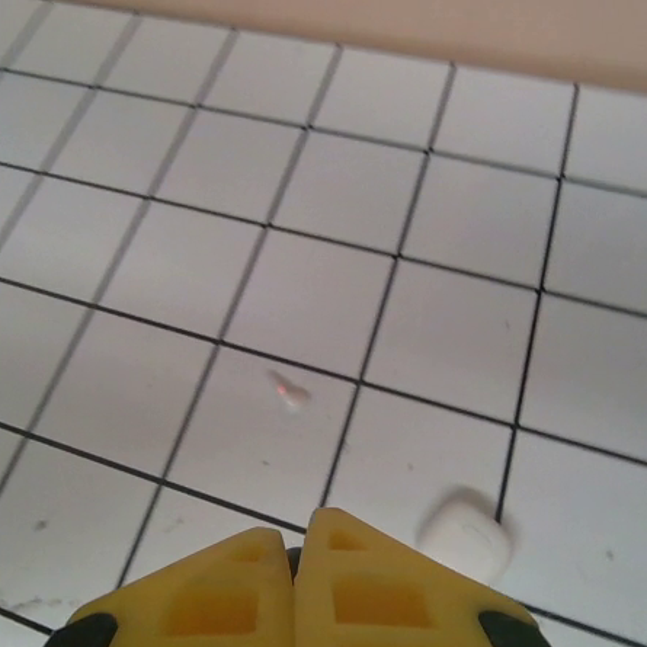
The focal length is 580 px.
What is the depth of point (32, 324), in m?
0.415
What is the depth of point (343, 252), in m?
0.418
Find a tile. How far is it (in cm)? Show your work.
Position in the image: (452, 335)
Endpoints: (383, 321), (524, 357)
Span in pixels = sqrt((524 - 383)**2 + (357 - 321)**2) = 146 px
Physical span ~ 9.4 cm
Depth = focal length * physical span / span in pixels = 580 * 9.4 / 146 = 37.3 cm
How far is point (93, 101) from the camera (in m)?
0.504
